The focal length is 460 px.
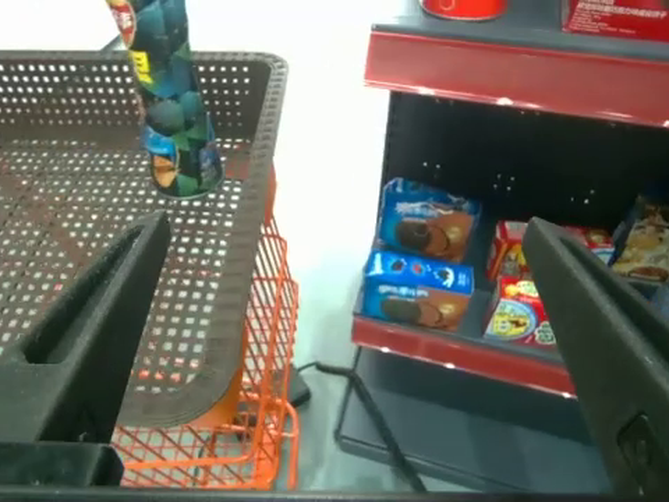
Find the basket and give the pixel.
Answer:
(17, 237)

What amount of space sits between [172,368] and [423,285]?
0.35 meters

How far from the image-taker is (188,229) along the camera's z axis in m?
0.39

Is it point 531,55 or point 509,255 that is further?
point 509,255

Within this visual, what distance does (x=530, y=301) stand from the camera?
1.830 ft

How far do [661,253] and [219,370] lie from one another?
24.87 inches

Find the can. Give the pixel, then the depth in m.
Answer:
(173, 105), 0.347 m

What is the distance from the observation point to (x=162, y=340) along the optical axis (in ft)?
1.06

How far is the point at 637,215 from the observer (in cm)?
60.3

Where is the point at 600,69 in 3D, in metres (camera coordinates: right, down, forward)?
(0.182, -0.125, 0.321)

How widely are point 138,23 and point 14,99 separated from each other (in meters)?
0.26

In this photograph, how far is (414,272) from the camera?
0.59 metres

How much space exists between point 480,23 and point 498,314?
0.35m

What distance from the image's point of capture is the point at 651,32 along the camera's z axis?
0.32 metres

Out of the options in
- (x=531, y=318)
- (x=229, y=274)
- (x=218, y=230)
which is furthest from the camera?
(x=531, y=318)

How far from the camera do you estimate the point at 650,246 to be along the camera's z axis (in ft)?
2.04

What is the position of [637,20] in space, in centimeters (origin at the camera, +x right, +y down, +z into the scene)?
(20.4, -15.5, 31.7)

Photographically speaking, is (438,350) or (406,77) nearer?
(406,77)

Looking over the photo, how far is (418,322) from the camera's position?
0.62m
